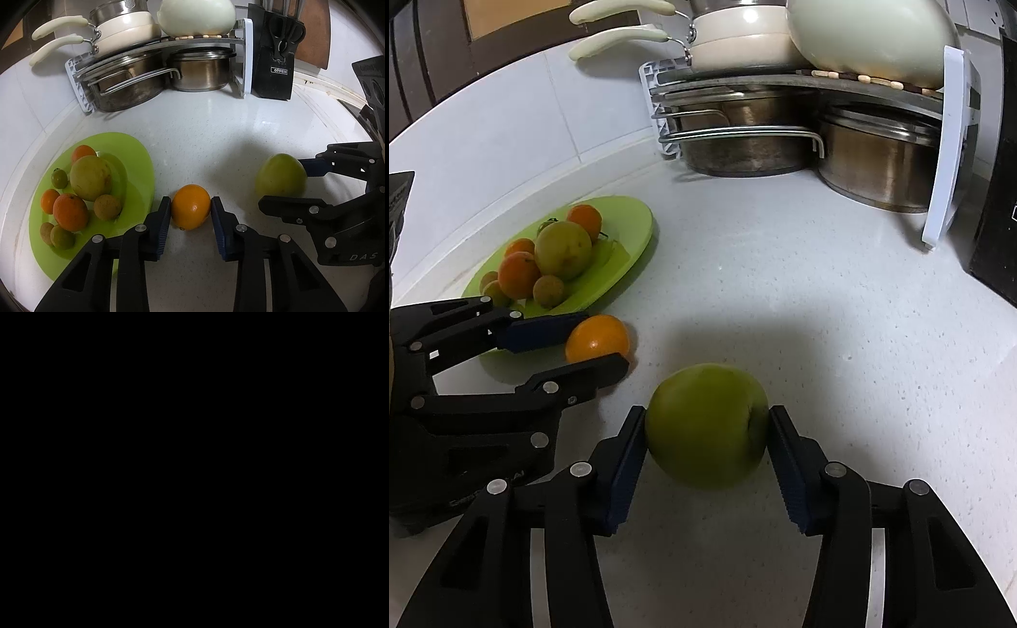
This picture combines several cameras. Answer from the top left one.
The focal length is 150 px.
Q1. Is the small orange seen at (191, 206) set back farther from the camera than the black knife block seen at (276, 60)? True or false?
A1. False.

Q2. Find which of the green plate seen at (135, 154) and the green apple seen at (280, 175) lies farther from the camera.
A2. The green plate.

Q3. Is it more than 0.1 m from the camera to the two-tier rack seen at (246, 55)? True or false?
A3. True.

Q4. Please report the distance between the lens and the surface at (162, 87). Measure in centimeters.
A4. Around 32.9 cm.

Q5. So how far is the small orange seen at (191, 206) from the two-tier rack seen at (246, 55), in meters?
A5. Around 0.254 m.

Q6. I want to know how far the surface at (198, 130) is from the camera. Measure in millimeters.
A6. Around 213 mm.

